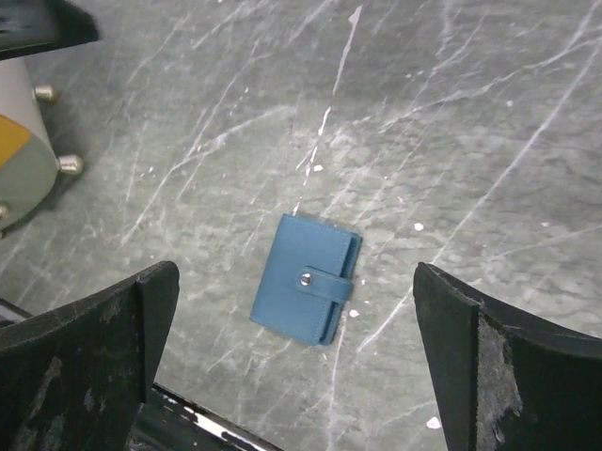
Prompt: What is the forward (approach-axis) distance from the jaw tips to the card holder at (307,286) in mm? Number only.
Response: 108

